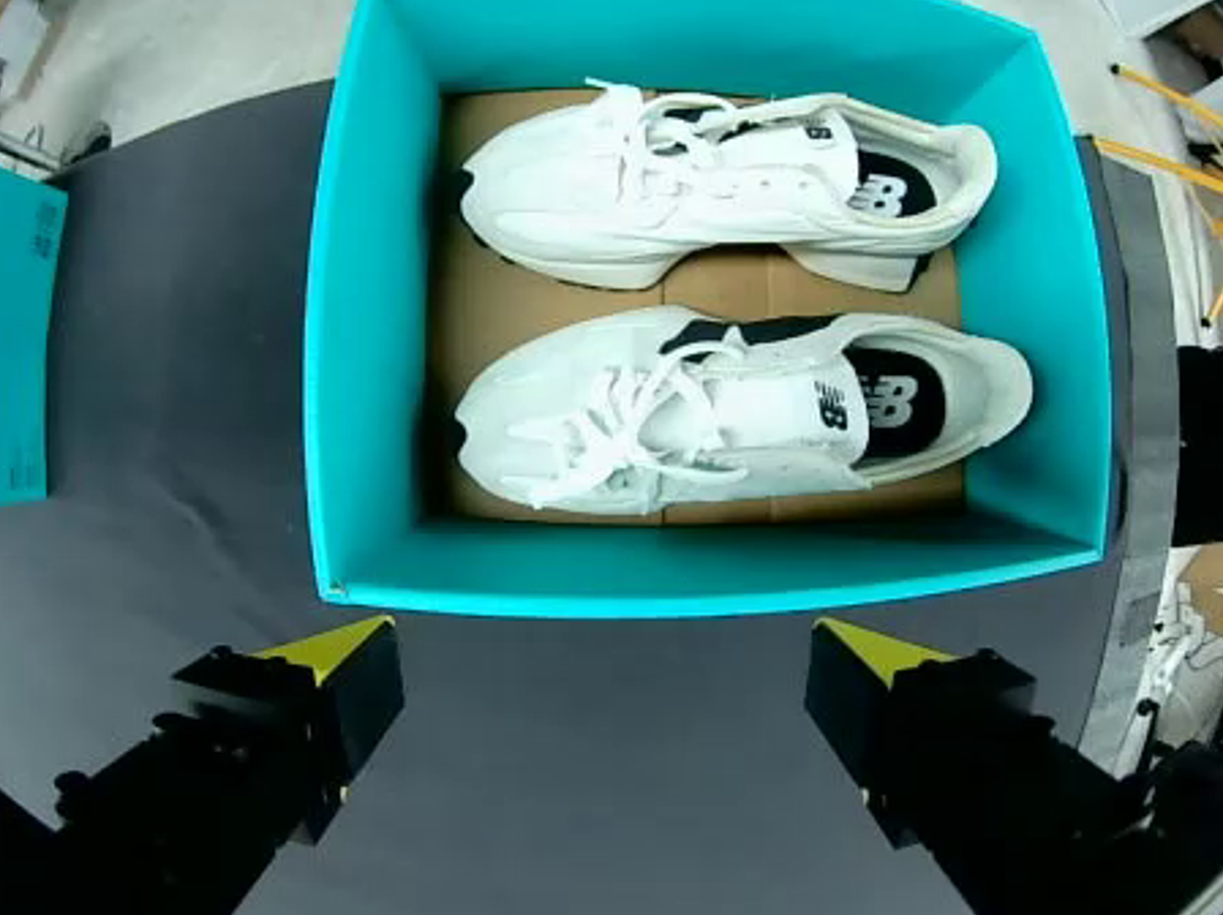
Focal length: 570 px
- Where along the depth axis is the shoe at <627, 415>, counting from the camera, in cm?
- About 24.7 centimetres
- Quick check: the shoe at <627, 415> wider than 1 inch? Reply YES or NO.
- YES
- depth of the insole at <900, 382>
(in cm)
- About 28.9 centimetres
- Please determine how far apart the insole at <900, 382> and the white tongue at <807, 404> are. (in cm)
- About 8.7 centimetres
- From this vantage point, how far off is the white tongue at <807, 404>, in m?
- About 0.245 metres
